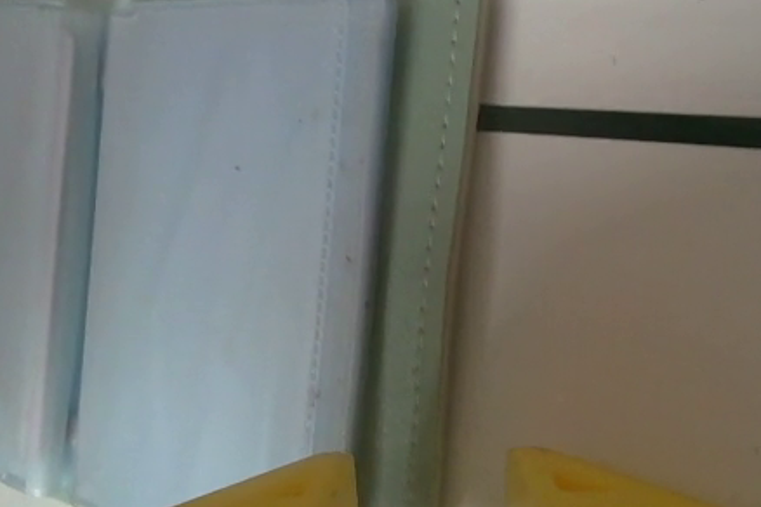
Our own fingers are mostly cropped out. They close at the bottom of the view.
gripper tip distance to the card holder at pixel 417,243 ... 3.4 cm
